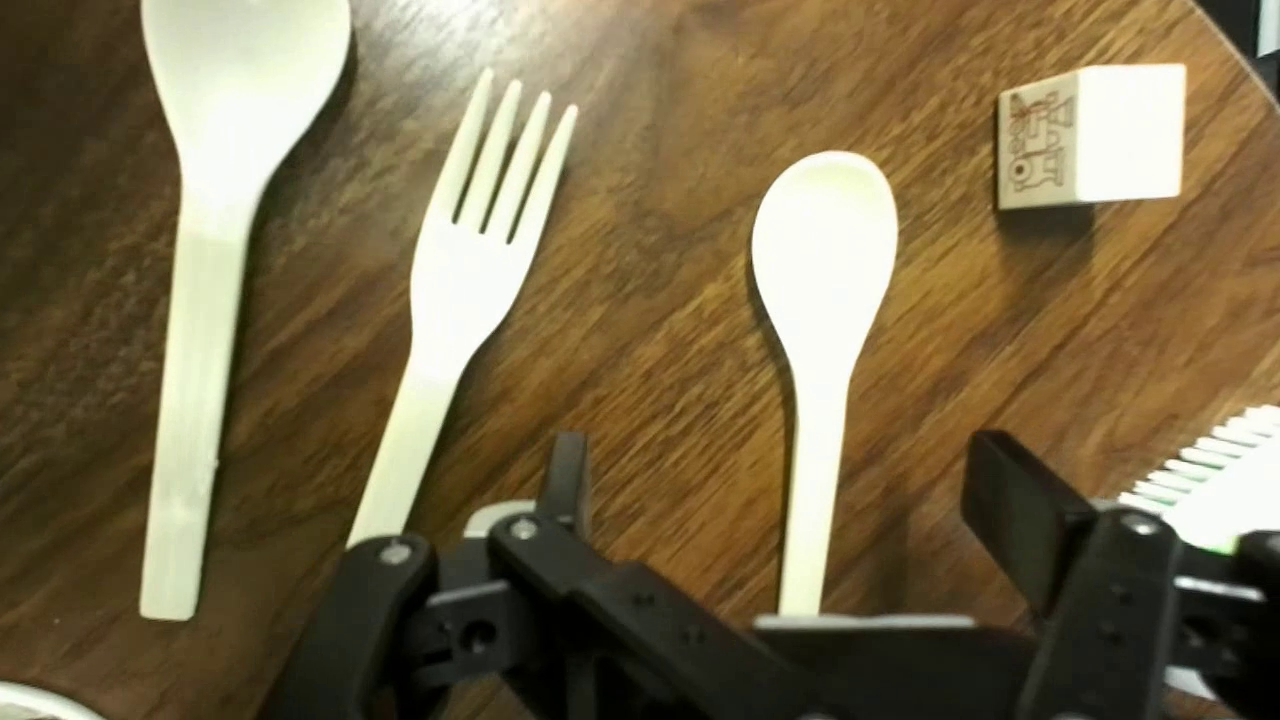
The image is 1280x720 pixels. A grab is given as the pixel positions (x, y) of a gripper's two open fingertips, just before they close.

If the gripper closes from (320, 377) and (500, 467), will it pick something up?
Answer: Yes

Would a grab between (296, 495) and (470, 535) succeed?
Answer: No

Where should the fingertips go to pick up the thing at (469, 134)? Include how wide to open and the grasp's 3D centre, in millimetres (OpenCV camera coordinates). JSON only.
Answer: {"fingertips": [[351, 339], [526, 383]], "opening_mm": 40, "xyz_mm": [-46, -1, 168]}

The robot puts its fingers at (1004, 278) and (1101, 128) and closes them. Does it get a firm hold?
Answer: No

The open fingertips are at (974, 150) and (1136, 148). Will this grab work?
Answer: Yes

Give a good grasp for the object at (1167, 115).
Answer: [[1041, 270], [1074, 25]]

